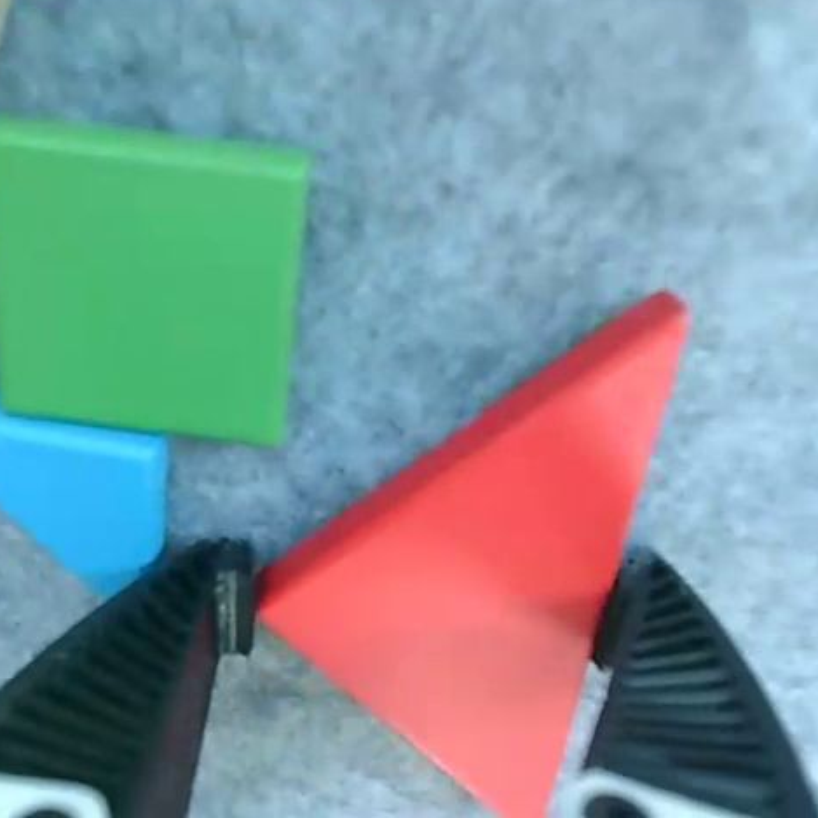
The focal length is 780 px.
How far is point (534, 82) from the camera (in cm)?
8.7
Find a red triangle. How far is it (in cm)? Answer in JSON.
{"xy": [445, 600], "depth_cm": 11.0}
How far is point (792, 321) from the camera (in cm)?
9.8
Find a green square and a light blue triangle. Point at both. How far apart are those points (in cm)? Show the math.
Green square: pixel (142, 250), depth ≈ 8.7 cm
Light blue triangle: pixel (84, 487), depth ≈ 10.3 cm
Gap in the image plane ≈ 3.0 cm
Depth gap = 10.3 - 8.7 = 1.6 cm
Total distance = sqrt(gap in the image plane^2 + depth gap^2) = sqrt(3.0^2 + 1.6^2) = 3.4 cm
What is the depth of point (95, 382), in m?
0.095
